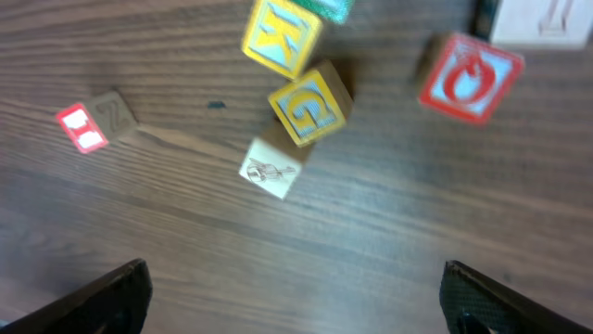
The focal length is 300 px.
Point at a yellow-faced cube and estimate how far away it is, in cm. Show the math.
Pixel: (283, 32)
Endpoints: (250, 20), (312, 51)
Size in pixels = √((312 - 250)² + (51 - 20)²) = 69 px
Actual size ≈ 3.1 cm
Depth = focal length × actual size / size in pixels = 300 × 3.1 / 69 = 13.5 cm
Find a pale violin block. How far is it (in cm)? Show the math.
Pixel: (274, 161)
Endpoints: (251, 144), (299, 174)
Size in pixels = √((299 - 251)² + (174 - 144)²) = 57 px
Actual size ≈ 3.1 cm
Depth = focal length × actual size / size in pixels = 300 × 3.1 / 57 = 16.3 cm
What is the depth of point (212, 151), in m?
0.21
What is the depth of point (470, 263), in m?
0.20
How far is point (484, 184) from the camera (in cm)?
16.9
